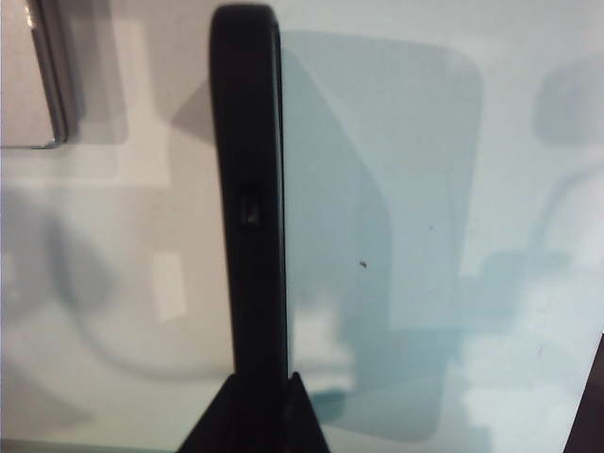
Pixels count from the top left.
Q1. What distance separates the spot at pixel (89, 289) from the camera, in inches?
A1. 7.0 inches.

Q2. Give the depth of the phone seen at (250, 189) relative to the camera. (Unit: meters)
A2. 0.072 meters.

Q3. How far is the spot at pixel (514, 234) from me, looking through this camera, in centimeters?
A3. 15.8 centimeters.

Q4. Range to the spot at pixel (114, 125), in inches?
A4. 5.9 inches.

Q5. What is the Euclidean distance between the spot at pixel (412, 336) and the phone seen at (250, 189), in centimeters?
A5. 12.9 centimeters.

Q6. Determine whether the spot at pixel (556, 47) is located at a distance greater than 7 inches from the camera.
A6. No.

